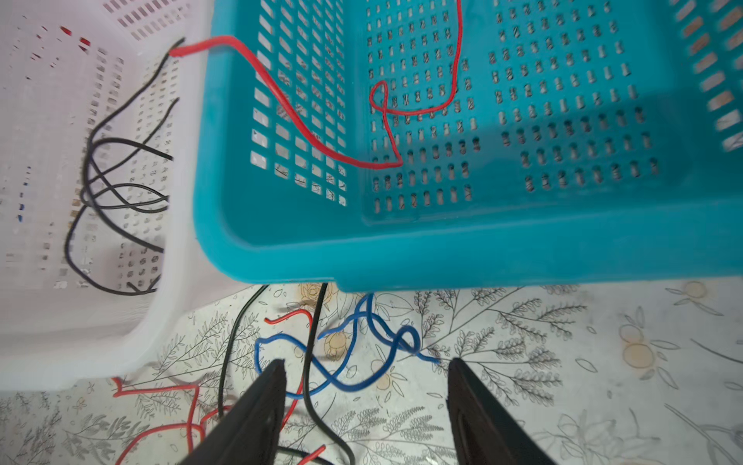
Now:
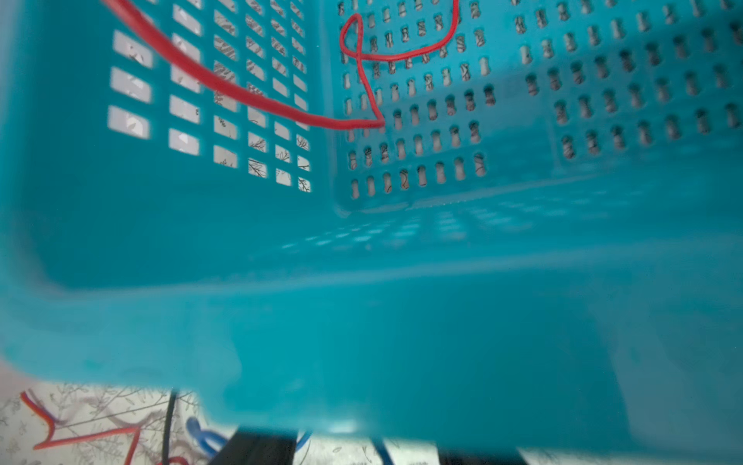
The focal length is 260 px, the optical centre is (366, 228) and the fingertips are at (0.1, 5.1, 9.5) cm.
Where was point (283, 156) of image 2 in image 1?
[330, 180]
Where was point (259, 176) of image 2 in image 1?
[317, 193]
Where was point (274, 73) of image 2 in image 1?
[326, 123]
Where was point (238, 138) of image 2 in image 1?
[307, 168]
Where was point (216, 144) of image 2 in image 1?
[296, 172]
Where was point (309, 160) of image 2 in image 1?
[345, 183]
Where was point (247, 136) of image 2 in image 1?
[311, 167]
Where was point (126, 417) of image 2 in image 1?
[184, 377]
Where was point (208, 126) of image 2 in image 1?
[292, 160]
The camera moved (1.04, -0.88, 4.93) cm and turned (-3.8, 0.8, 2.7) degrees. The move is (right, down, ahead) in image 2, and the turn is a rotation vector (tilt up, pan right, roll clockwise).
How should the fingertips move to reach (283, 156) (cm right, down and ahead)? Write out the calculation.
In image 1: (330, 180)
Lens distortion: small
Corrected for the turn = (330, 180) rotated by (3.8, -0.8, -2.7) degrees = (323, 164)
Shift in x = 323 - 283 = 40 px
Pixels from centre = 323 - 366 = -43 px
Depth = (focal length * move right - pixels from centre * move ahead) / shift = (260 * 1.04 - (-43) * 4.93) / 40 = (270.4 - (-211.99)) / 40 = 482.39 / 40 = 12.1 cm
Right of the camera ~ -3.9 cm
Down from the camera ~ -3.1 cm
Offset = (right, down, depth) - fingertips = (-3.9, -3.1, 12.1) - (0.1, 5.1, 9.5) = (-4.0, -8.2, 2.6) cm
Between the fingers? no
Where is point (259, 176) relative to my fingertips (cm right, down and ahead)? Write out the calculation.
In image 1: (317, 193)
Lens distortion: small
Corrected for the turn = (317, 193) rotated by (3.8, -0.8, -2.7) degrees = (311, 178)
Shift in x = 311 - 259 = 52 px
Pixels from centre = 311 - 366 = -55 px
Depth = (focal length * move right - pixels from centre * move ahead) / shift = (260 * 1.04 - (-55) * 4.93) / 52 = (270.4 - (-271.15)) / 52 = 541.55 / 52 = 10.4 cm
Right of the camera ~ -4.3 cm
Down from the camera ~ -1.9 cm
Offset = (right, down, depth) - fingertips = (-4.3, -1.9, 10.4) - (0.1, 5.1, 9.5) = (-4.4, -7.0, 0.9) cm
Between the fingers? no
